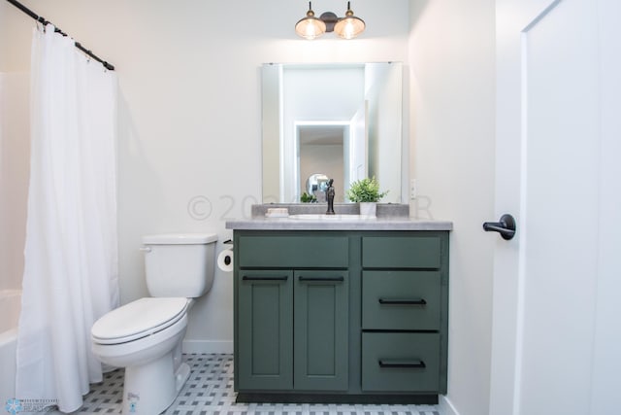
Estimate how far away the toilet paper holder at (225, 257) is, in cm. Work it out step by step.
Opposite edges: (228, 239), (227, 272)
Physical size ≈ 19.8 cm
Size in pixels = √((228 - 227)² + (272 - 239)²) = 33 px
Focal length ≈ 250 px
Distance from the camera = focal length × physical size / size in pixels = 250 × 19.8 / 33 = 150.0 cm
